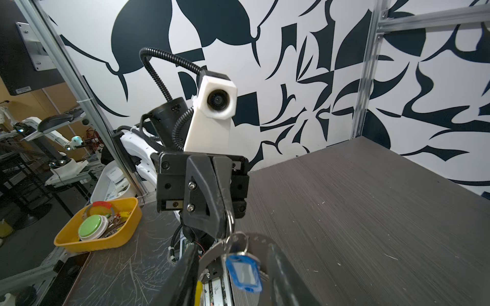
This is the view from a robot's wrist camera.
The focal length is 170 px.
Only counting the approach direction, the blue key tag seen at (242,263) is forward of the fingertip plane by 0.7 cm.
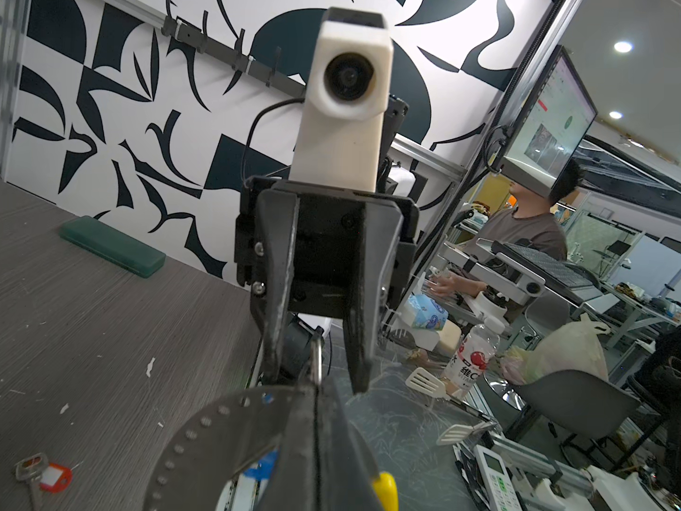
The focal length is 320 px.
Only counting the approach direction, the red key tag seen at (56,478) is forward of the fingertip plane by 12.5 cm.
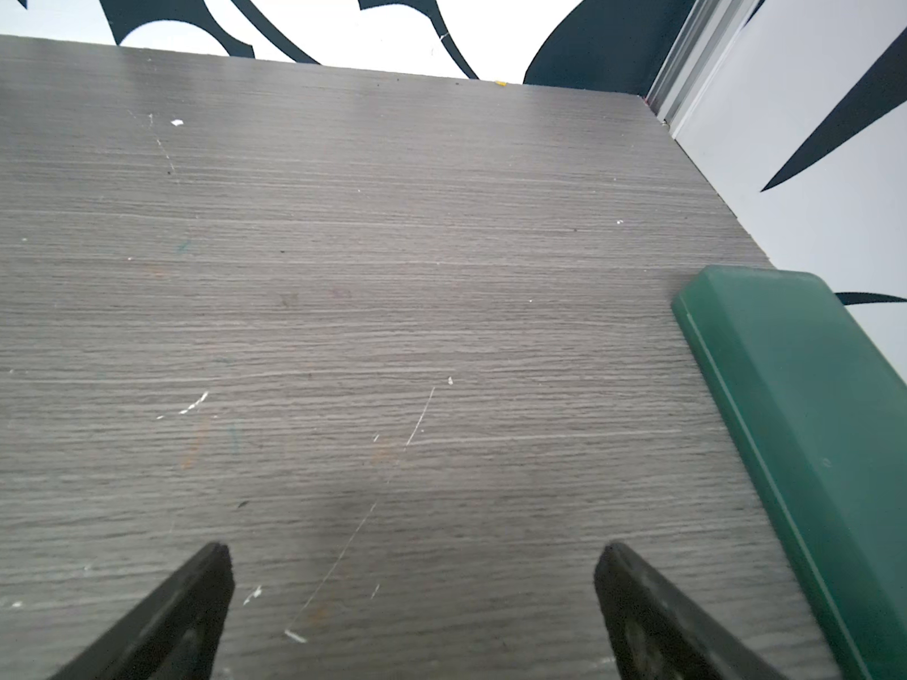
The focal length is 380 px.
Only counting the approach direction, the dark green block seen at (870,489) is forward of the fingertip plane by 3.8 cm.
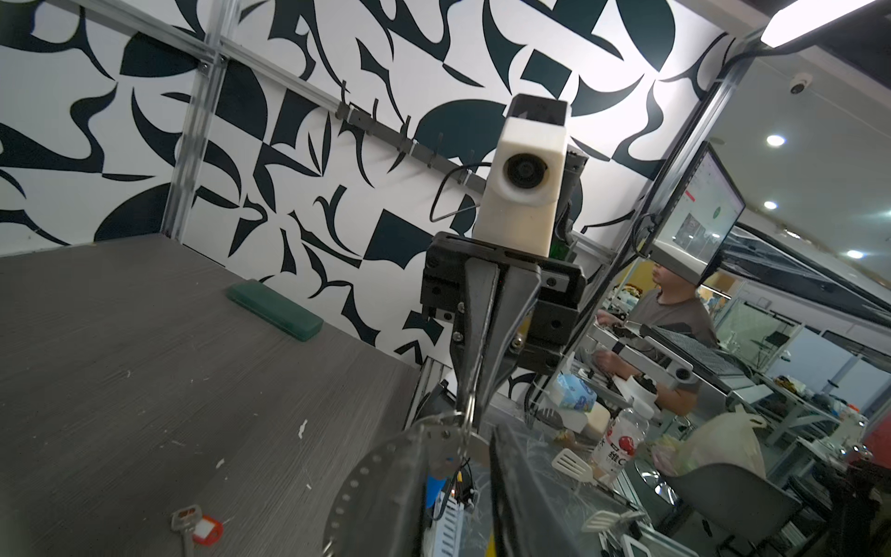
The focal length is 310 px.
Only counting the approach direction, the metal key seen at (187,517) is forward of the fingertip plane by 13.2 cm.
